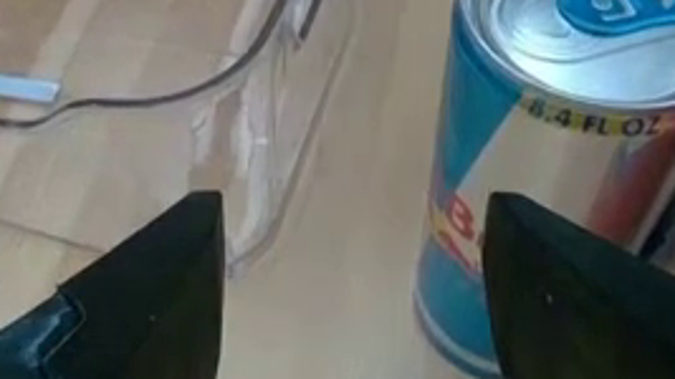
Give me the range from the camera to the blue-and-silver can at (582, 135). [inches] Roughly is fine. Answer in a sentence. The camera sees the blue-and-silver can at (582, 135) at a depth of 6 inches.
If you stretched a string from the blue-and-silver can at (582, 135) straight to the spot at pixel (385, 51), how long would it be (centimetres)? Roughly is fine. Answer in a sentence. Measured point to point, the blue-and-silver can at (582, 135) and the spot at pixel (385, 51) are 18 centimetres apart.
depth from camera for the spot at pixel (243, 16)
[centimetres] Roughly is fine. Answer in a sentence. The spot at pixel (243, 16) appears at a camera distance of 33 centimetres.
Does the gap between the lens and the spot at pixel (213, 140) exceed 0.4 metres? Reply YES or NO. NO
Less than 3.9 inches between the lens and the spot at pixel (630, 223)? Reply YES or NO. NO
